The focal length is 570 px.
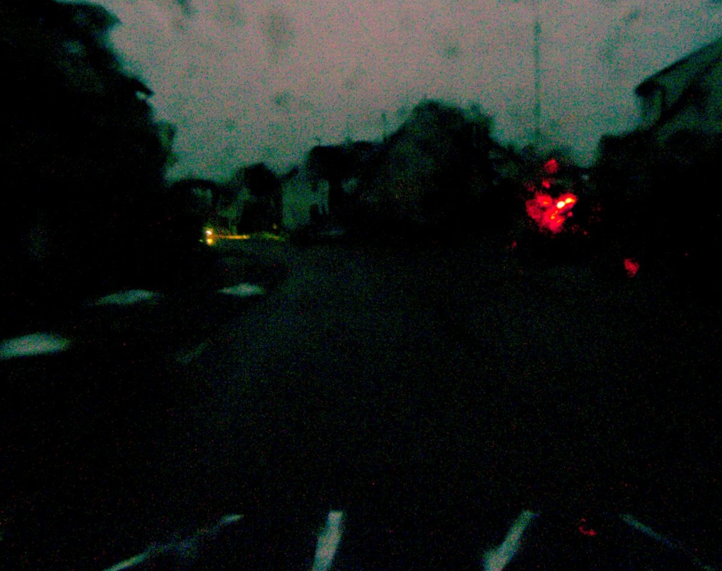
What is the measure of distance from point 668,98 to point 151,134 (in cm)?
2456

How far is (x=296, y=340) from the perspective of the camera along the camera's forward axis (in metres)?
8.36

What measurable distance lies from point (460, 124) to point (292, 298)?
26.5m

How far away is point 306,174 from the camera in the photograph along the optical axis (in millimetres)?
53412

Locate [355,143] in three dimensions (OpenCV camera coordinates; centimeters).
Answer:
(-63, -1398, 5537)

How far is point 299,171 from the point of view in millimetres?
54631

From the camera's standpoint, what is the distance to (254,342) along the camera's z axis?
8274 millimetres

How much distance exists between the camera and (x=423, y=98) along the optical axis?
3536 cm

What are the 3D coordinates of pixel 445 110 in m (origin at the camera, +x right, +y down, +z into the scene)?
(5.37, -11.16, 35.90)

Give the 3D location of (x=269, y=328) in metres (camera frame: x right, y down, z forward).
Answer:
(-1.54, 0.71, 9.53)

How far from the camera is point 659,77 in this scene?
85.7ft

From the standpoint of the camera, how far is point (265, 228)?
68.7 m

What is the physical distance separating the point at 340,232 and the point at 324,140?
12.6 meters

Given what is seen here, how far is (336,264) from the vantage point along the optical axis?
20.9 meters

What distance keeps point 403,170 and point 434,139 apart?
9.27 ft

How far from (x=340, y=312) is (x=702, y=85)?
2153 centimetres

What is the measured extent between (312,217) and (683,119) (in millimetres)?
34928

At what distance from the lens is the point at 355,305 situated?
37.0ft
